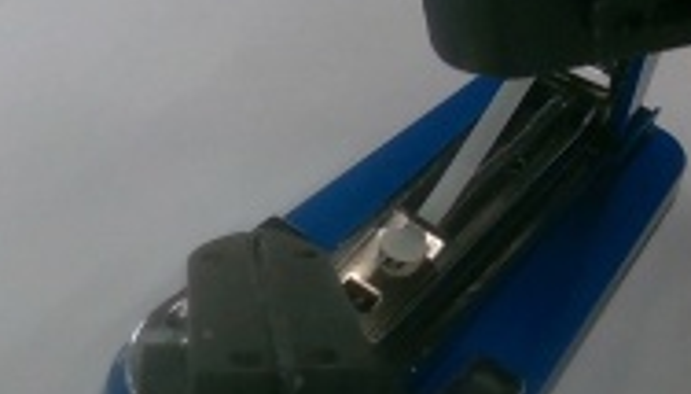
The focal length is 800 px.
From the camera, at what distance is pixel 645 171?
18.2 centimetres

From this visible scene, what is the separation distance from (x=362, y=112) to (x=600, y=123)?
5.5 cm

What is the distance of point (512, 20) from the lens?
9.9 centimetres

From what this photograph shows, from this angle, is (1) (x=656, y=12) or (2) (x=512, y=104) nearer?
(1) (x=656, y=12)

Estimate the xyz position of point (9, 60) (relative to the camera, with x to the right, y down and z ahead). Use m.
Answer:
(-0.084, -0.035, 0.190)

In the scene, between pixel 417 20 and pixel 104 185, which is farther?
pixel 417 20

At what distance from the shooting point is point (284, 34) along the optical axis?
216mm

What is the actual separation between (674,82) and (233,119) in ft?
0.38

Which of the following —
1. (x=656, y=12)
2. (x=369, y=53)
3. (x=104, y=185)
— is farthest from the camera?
(x=369, y=53)

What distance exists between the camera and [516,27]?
0.327 feet

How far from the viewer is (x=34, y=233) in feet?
0.51

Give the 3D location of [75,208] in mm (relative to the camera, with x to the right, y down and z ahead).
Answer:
(-57, 2, 162)

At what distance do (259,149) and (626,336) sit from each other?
0.08 m

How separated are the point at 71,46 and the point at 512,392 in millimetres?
136

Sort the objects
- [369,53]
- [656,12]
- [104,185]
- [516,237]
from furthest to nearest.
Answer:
[369,53]
[104,185]
[516,237]
[656,12]

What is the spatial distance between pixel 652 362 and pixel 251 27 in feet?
0.41

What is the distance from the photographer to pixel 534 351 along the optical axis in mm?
145

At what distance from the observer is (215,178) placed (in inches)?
6.92

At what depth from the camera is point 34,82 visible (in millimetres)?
186

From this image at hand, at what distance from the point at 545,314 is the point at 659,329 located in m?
0.03

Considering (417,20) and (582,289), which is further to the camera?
(417,20)

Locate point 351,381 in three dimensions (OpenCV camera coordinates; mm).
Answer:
(0, 14, 63)

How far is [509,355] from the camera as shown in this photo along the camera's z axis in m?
0.14
